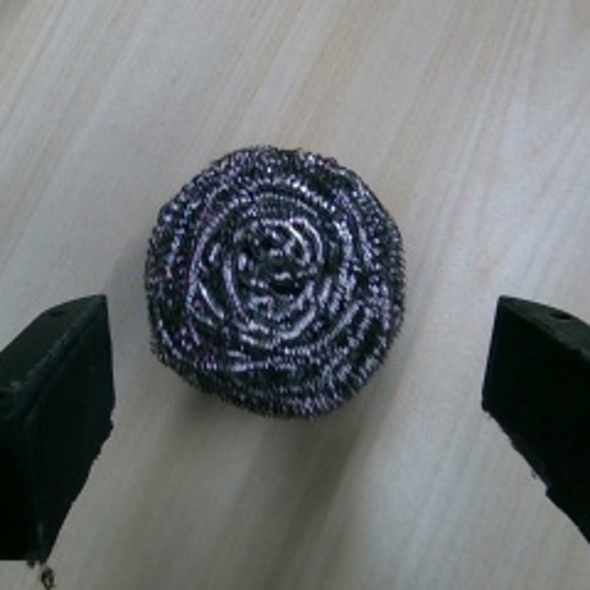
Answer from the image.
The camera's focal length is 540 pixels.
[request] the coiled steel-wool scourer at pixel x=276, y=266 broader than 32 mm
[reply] Yes
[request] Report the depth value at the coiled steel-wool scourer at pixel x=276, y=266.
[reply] 10.5 cm
